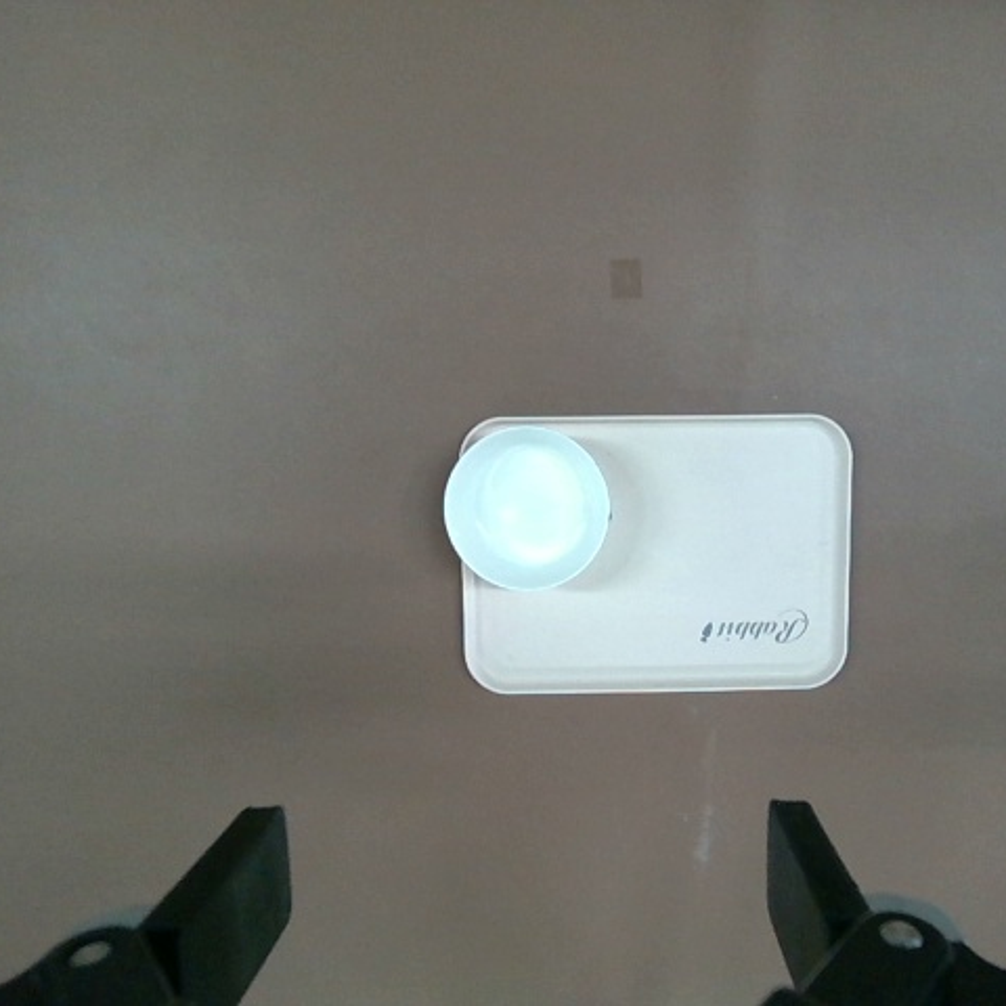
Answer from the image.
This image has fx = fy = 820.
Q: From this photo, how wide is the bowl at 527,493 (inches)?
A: Roughly 4.7 in.
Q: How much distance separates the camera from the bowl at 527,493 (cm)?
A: That's 62.1 cm.
